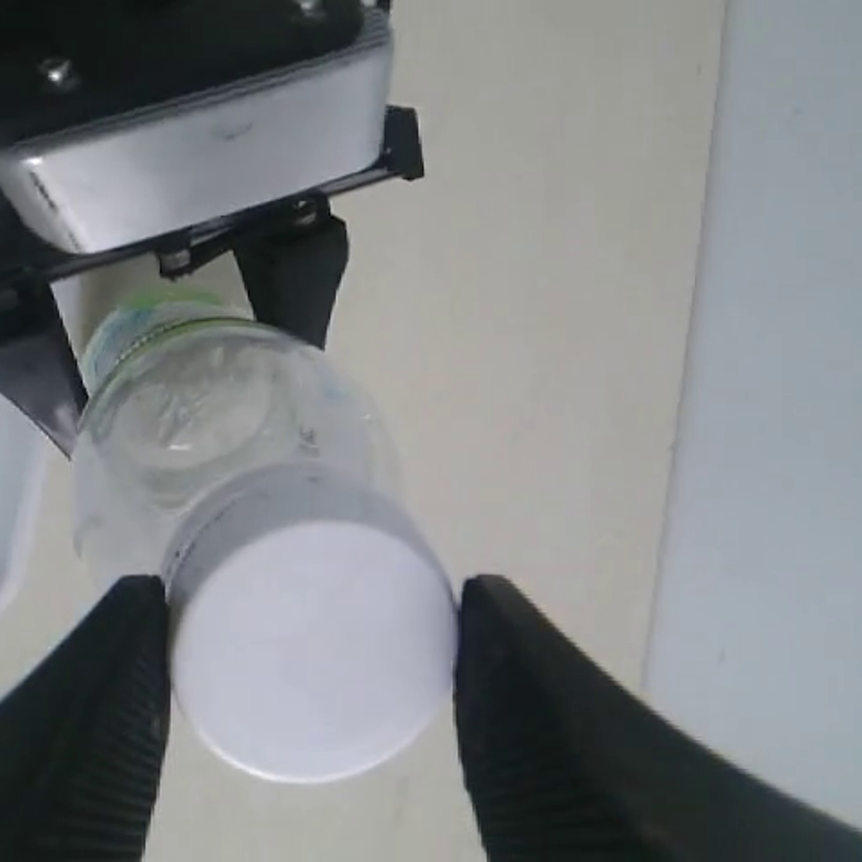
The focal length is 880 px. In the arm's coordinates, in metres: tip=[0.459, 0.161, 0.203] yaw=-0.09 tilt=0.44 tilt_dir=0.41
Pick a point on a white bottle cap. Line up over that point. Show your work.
White bottle cap: pixel (307, 656)
Going straight down, the gripper lands at: (66, 397)
Offset right in the image ~ -0.010 m, ignoring height (the point only appears right of the landing spot because of the viewpoint)
Offset up in the image ~ 0.009 m, ignoring height (the point only appears below the landing spot because of the viewpoint)
Image right, in the arm's axes = (cos(yaw), sin(yaw)) = (cos(-0.09), sin(-0.09)) = (0.996, -0.090)
Image up, in the arm's axes = (-sin(yaw), cos(yaw)) = (0.090, 0.996)
Move = offset right * image right + offset up * image up = -0.010 * (0.996, -0.090) + 0.009 * (0.090, 0.996) = (-0.009, 0.010) m
New position = tip + move = (0.459, 0.161) + (-0.009, 0.010) = (0.450, 0.171) m
Length of the move = sqrt((-0.009)**2 + 0.010**2) = 0.013 m
Already lined up (within 0.02 m)? 0.013 < 0.02, so yes
